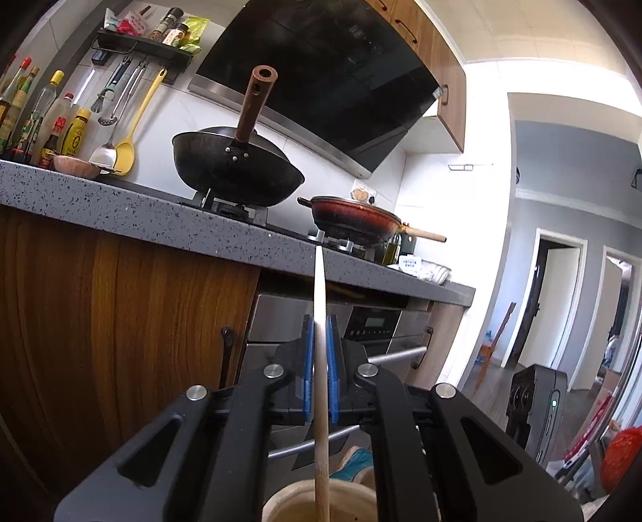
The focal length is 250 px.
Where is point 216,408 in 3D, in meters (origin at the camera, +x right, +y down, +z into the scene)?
(-0.031, 0.045, 0.062)

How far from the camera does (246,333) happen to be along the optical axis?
1.092ft

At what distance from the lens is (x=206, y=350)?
29.5 cm

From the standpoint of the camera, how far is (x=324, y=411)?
0.10 meters

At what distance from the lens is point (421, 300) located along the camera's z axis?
2.436 feet

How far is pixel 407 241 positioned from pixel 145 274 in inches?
44.87

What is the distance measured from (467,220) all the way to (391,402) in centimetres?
125.2

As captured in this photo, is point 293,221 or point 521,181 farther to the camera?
point 521,181

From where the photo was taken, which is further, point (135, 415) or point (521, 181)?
point (521, 181)

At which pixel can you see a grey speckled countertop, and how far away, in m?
(120,205), 0.177 m

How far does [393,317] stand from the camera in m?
0.57

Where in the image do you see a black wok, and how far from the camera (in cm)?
(237, 169), 45.0 cm

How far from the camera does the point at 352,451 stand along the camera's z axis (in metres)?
0.34

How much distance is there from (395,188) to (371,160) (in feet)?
1.23

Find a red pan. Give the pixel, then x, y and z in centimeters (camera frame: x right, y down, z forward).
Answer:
[357,219], at (12.0, -13.3, 72.9)

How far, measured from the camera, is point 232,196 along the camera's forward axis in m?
0.52

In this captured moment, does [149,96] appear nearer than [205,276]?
No

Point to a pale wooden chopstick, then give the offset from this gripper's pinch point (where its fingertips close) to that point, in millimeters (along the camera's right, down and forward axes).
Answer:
(320, 289), offset (2, -20, 11)

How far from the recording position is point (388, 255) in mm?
1080

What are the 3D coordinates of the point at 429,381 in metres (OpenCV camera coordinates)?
(0.499, 0.526, 0.937)

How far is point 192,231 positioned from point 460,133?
138.5 centimetres

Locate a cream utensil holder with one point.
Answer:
[289, 502]
